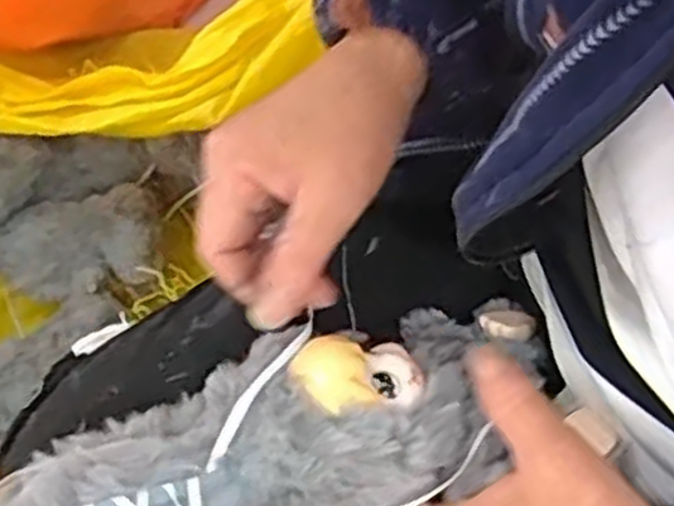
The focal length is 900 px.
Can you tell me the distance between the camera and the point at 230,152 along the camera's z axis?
34.2cm

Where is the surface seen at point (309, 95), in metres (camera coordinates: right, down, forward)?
(-0.010, -0.059, 0.346)

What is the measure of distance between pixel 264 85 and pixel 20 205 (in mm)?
292

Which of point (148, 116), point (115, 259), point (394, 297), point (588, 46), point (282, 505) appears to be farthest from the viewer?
point (115, 259)

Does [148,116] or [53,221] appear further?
[53,221]

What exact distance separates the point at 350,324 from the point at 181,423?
0.264ft

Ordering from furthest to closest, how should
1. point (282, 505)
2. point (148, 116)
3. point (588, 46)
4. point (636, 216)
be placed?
point (148, 116) > point (282, 505) > point (636, 216) > point (588, 46)

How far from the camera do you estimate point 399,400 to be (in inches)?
13.16

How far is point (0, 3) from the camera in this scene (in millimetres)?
701

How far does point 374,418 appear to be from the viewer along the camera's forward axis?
1.044 ft

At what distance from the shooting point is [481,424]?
0.345 meters

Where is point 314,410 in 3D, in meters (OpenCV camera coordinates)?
(-0.008, 0.055, 0.316)

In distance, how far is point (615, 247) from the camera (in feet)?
1.024

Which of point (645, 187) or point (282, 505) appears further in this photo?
point (282, 505)

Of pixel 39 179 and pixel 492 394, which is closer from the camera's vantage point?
pixel 492 394

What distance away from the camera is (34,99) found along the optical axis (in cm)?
73.1

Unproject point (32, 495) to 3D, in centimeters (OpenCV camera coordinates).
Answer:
(-10.1, 8.1, 30.8)

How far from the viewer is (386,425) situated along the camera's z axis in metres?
0.318

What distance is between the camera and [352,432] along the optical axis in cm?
31.3

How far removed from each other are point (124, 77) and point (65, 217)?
159 millimetres

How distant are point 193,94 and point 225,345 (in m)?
0.330

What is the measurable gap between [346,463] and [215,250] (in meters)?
0.096

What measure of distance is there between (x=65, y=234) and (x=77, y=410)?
44.6cm
